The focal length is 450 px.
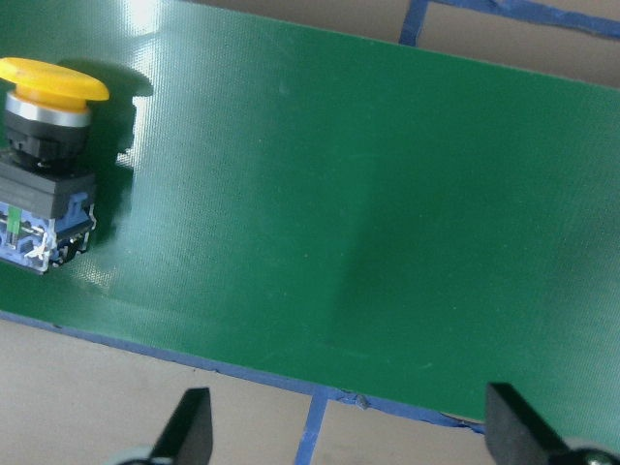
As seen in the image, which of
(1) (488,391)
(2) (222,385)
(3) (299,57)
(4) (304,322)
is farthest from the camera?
(2) (222,385)

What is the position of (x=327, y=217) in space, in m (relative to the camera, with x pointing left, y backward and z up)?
(-0.007, -0.192, 0.006)

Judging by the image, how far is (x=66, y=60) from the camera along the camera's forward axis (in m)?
0.187

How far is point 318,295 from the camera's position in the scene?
0.654 ft

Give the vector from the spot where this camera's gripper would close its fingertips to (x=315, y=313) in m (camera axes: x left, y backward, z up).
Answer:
(0.010, -0.041, 0.022)

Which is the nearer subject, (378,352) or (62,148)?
(62,148)

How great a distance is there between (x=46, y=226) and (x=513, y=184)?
19.0 cm

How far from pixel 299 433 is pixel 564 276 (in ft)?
0.639

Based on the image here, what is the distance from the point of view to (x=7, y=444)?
0.319 metres

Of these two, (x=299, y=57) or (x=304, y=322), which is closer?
(x=299, y=57)

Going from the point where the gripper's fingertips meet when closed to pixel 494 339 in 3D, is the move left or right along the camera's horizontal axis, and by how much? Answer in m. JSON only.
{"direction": "right", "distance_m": 0.068}

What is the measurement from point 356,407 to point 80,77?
239 millimetres

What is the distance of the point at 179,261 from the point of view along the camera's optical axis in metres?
0.202

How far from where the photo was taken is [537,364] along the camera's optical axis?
198 millimetres

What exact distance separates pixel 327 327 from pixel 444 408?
0.212 ft

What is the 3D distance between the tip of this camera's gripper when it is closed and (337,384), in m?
0.047

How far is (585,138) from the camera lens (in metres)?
0.177

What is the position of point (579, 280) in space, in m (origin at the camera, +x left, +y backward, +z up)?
(-0.113, -0.189, -0.020)

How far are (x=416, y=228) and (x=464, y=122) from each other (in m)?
0.046

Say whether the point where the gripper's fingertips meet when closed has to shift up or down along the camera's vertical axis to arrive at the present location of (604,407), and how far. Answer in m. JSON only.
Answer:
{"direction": "down", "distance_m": 0.020}

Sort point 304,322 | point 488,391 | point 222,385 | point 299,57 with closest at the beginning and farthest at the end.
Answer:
point 488,391 → point 299,57 → point 304,322 → point 222,385

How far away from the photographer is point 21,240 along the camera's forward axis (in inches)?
7.19

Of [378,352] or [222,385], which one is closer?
[378,352]

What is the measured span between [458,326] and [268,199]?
10.0 cm

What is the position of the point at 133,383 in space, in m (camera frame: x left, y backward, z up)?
(0.119, -0.299, -0.100)

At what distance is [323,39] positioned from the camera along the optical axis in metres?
0.177

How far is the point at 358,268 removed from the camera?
0.196 m
